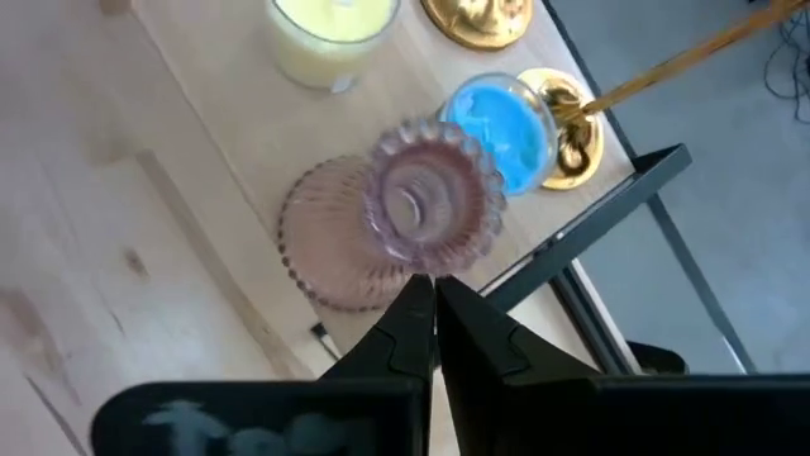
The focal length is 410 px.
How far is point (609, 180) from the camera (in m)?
0.24
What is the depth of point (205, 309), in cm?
29.2
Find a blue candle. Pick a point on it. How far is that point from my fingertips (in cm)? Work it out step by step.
Where the fingertips would meet: at (442, 296), depth: about 10.9 cm
Blue candle: at (506, 127), depth: about 17.7 cm
Forward = object depth - fingertip depth = 17.7 - 10.9 = 6.8 cm
Right of the fingertips: about 3.4 cm
Down from the fingertips: about -6.1 cm
Total distance = sqrt(forward^2 + right^2 + down^2) = sqrt(6.8^2 + 3.4^2 + (-6.1)^2) = 9.7 cm
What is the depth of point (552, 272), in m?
0.18
